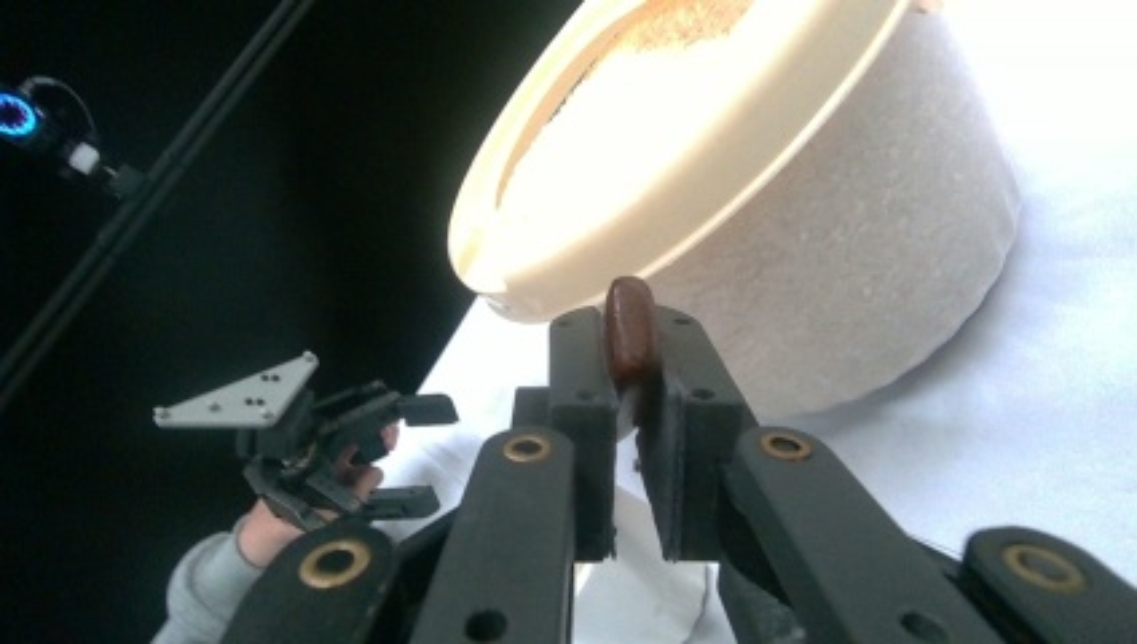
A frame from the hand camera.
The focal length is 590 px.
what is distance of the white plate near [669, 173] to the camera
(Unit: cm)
It's about 14.3 centimetres away.
